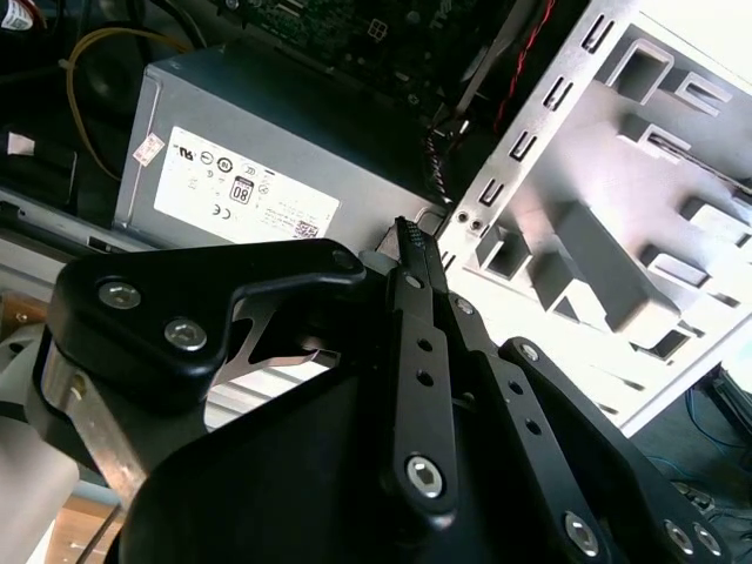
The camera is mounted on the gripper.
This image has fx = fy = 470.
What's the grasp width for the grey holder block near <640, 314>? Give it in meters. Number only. 0.03
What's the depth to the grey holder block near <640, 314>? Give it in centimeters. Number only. 25
